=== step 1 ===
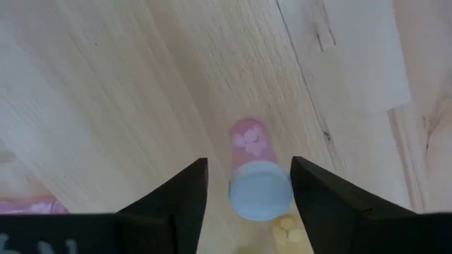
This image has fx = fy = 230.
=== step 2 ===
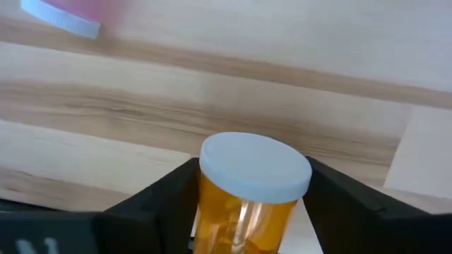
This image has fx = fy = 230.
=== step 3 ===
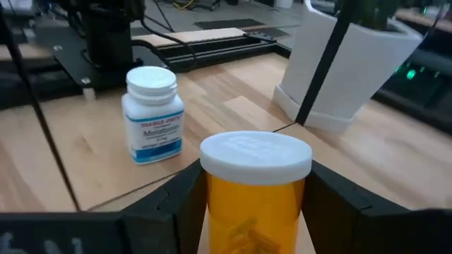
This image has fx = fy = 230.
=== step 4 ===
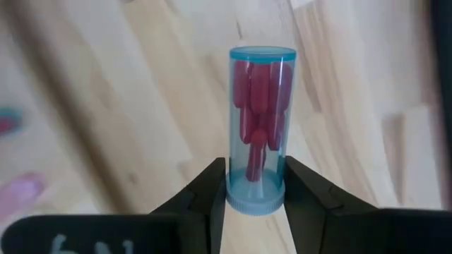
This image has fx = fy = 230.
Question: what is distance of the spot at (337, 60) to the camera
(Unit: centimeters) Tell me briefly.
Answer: It's about 19.0 centimetres away.

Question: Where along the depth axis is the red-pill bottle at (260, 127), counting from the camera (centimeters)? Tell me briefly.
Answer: 8.0 centimetres.

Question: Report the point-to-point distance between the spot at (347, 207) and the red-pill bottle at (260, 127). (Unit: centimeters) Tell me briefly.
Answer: ~3.6 centimetres

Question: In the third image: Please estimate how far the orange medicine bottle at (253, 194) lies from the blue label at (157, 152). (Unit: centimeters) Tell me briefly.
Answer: ~15.6 centimetres

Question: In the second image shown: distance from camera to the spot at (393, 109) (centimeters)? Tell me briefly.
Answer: Approximately 10.8 centimetres.

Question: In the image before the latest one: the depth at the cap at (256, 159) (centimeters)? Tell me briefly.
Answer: Depth: 8.2 centimetres.

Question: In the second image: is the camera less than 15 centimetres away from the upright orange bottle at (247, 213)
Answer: yep

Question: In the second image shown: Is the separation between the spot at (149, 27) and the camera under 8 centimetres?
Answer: nope

